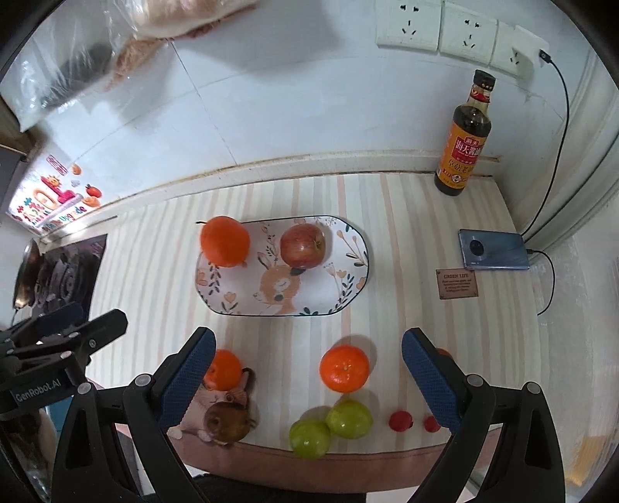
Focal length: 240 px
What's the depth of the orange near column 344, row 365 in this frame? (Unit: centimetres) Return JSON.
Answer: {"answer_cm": 27.0}
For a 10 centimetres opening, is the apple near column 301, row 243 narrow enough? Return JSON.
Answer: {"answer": true}
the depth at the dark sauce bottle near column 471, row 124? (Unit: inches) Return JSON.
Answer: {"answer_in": 9.6}
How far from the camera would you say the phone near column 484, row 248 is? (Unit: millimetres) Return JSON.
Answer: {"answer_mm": 334}
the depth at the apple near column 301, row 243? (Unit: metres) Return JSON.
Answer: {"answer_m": 0.324}
